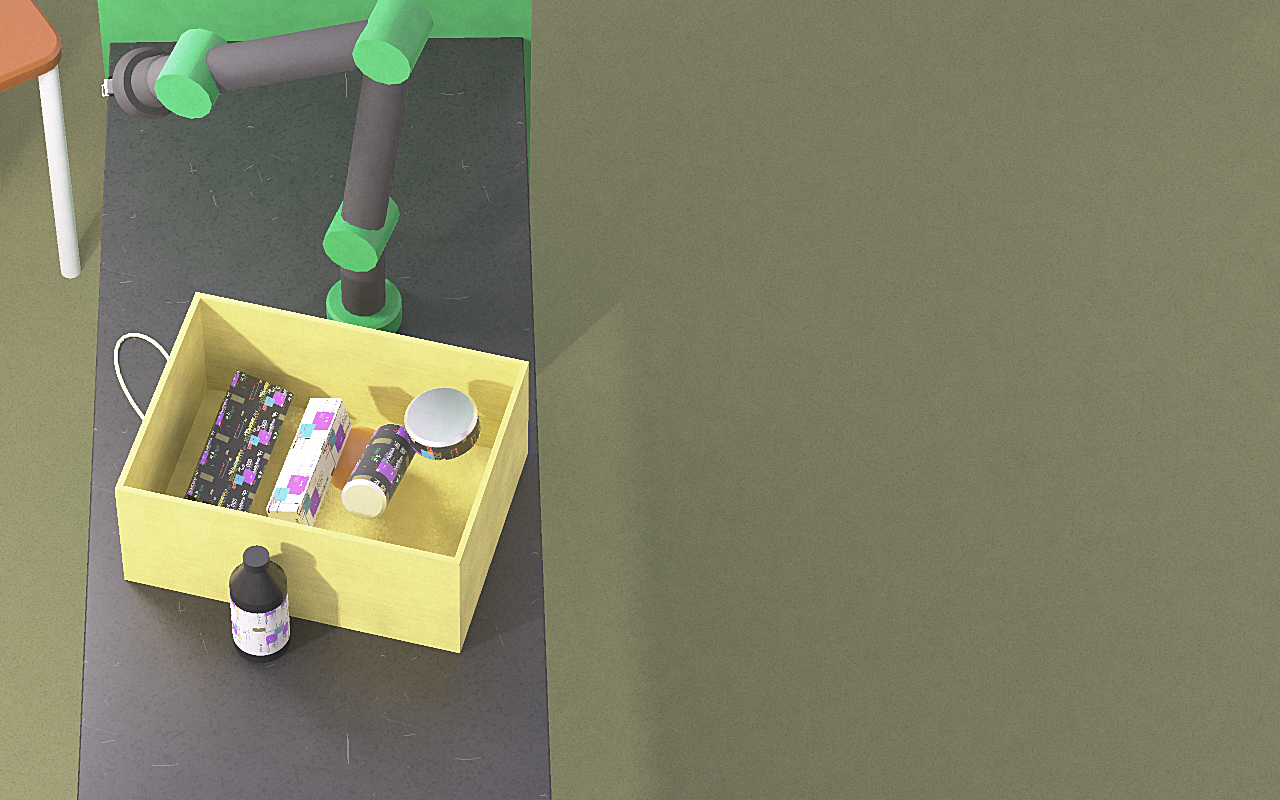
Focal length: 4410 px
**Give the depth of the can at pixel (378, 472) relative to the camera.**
about 499 centimetres

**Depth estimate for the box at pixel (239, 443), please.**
about 510 centimetres

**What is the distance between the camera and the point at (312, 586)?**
about 499 centimetres

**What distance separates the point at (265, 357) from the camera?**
about 518 centimetres

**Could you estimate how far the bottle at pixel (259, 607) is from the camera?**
about 492 centimetres

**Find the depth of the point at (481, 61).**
about 560 centimetres

